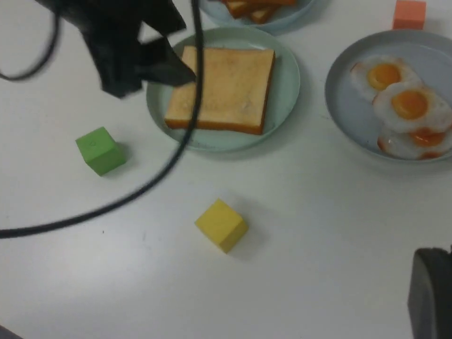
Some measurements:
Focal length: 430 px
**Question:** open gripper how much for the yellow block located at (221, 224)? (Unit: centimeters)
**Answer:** Approximately 4.3 centimeters.

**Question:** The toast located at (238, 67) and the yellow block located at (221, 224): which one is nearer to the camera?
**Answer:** The yellow block.

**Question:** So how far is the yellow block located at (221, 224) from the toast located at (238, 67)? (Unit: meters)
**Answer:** Approximately 0.208 meters.

